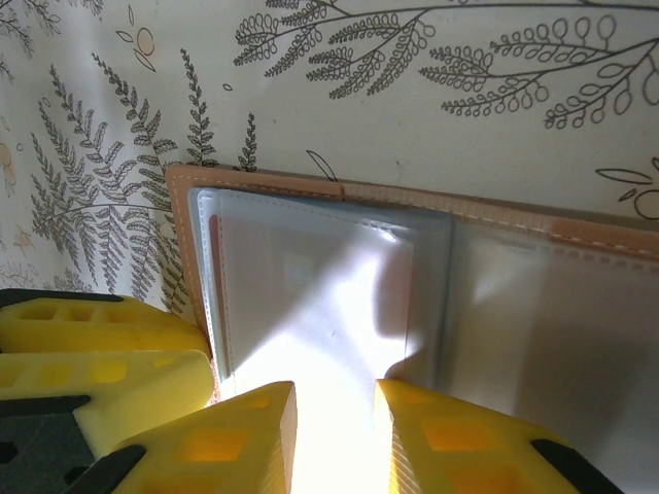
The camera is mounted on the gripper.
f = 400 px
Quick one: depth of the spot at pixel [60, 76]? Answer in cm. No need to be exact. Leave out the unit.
14
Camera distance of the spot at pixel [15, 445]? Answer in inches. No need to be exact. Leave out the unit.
3
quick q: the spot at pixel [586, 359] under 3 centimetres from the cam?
No
